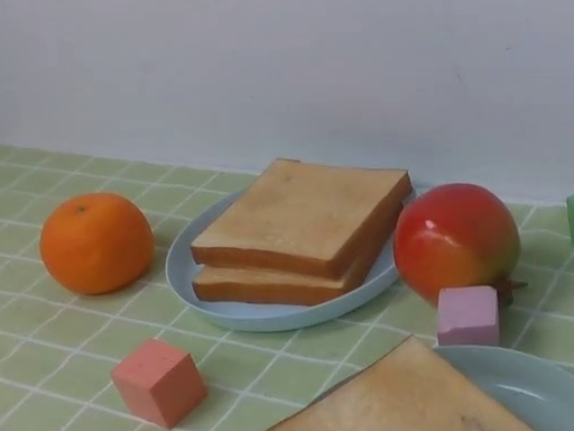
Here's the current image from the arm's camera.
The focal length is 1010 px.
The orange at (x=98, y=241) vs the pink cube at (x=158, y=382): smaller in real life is the pink cube.
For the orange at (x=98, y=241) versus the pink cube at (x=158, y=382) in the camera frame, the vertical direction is up.
